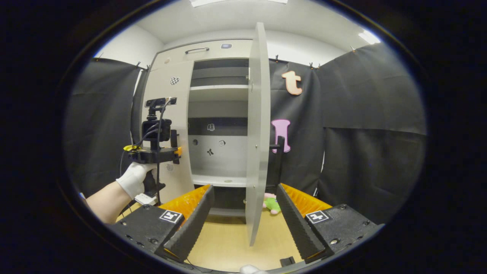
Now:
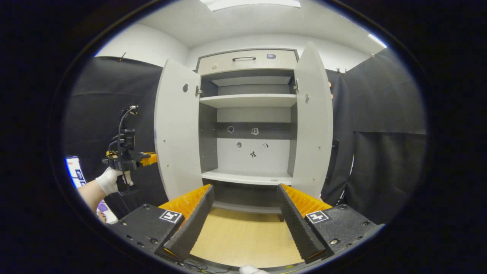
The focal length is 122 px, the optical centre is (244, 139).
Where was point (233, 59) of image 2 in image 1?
[186, 52]
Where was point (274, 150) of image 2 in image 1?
[232, 148]
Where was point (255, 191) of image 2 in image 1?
[214, 191]
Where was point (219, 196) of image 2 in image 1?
hidden
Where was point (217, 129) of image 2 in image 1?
hidden
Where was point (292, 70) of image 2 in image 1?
[247, 60]
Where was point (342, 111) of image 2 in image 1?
[312, 106]
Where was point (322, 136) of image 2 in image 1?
[259, 132]
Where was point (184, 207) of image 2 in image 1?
on the gripper
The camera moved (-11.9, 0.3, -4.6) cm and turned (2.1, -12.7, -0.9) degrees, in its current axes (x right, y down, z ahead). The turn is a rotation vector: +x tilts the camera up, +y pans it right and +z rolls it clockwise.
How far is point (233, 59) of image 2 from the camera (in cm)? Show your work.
Same point in image 1: (186, 52)
Lens distortion: too large to triangulate
Estimated depth ≈ 49.2 cm
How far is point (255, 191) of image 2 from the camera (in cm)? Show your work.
Same point in image 1: (214, 191)
Lens distortion: too large to triangulate
Estimated depth ≈ 81.3 cm
